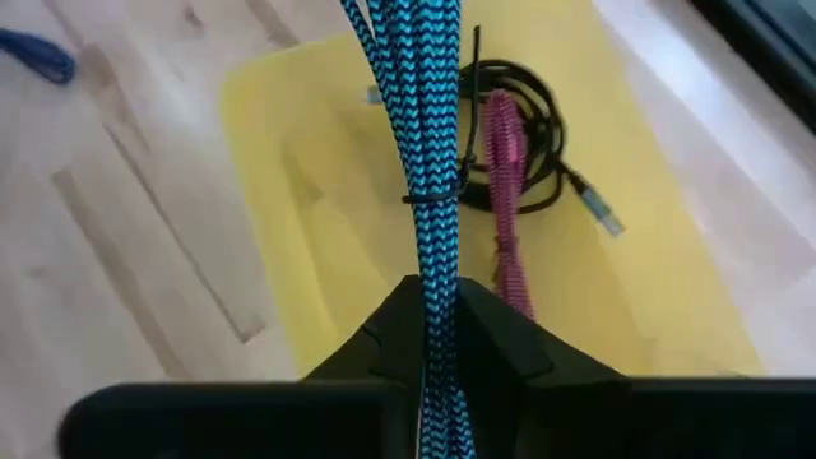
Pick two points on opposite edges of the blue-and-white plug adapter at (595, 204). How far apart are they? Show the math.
True size ≈ 4.9 cm
Endpoints: (569, 171), (619, 234)
Size in the image = √((619 − 569)² + (234 − 171)²) = 80 px
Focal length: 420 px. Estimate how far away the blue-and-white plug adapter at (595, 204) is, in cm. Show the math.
Depth = focal length × true size ÷ size in the image = 420 × 4.9 ÷ 80 = 25.7 cm
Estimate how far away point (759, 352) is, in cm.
23.9
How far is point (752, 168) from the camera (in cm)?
25.9
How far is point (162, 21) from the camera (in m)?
0.28
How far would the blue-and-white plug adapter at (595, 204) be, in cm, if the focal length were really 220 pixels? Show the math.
Depth = focal length × true size ÷ size in the image = 220 × 4.9 ÷ 80 = 13.5 cm
